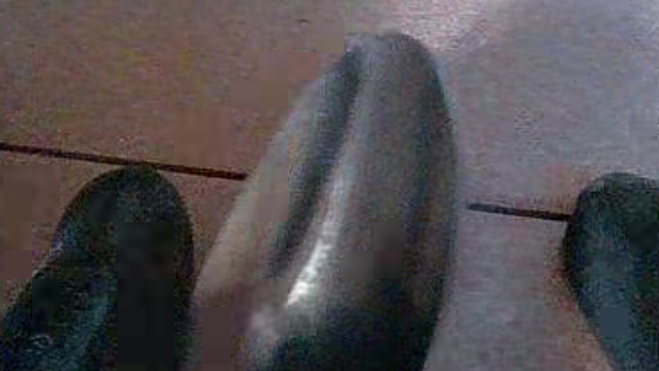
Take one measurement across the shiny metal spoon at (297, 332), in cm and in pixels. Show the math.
Actual size ≈ 2.8 cm
Edges: (196, 310), (425, 360)
Apparent size = √((425 - 196)² + (360 - 310)²) = 234 px
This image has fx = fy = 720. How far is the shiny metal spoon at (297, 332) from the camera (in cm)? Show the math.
Distance from the camera = focal length · actual size / apparent size = 720 · 2.8 / 234 = 8.6 cm
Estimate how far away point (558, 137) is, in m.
0.130
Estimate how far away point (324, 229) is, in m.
0.081
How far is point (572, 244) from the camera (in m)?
0.109
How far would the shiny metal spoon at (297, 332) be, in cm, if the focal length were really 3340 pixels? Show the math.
Distance from the camera = focal length · actual size / apparent size = 3340 · 2.8 / 234 = 40.0 cm
